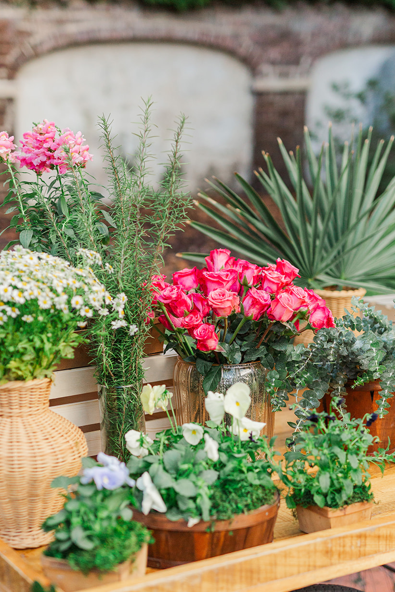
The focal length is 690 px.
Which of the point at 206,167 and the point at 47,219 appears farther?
the point at 206,167

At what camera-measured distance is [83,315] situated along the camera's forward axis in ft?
4.02

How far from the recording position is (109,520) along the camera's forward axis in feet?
3.41

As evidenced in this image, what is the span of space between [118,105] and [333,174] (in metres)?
4.01

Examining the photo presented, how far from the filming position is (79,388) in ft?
4.92

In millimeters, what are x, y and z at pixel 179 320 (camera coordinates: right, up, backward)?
(-36, -50, -1420)

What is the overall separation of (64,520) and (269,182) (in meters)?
1.35

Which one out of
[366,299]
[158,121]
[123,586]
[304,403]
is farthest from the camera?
[158,121]

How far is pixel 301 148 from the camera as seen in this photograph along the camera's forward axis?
22.5 feet

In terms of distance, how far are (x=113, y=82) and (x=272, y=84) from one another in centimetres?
159

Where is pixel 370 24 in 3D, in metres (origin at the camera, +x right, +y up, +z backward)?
(1.77, 2.78, -7.08)

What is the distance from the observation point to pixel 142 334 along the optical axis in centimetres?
143

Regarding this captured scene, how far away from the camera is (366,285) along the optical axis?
1960mm

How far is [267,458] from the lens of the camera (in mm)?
1261

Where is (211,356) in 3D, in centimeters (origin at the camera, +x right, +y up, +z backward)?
(3, -13, -146)

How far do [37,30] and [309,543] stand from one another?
17.0ft

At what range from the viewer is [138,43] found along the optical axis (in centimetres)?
594

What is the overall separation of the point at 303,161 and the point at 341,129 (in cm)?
53

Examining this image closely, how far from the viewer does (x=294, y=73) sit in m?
6.62

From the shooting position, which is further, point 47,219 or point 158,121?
point 158,121

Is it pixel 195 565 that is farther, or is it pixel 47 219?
pixel 47 219

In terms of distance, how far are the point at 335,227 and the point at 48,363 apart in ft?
3.98

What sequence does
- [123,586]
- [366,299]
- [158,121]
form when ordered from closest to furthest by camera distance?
[123,586]
[366,299]
[158,121]
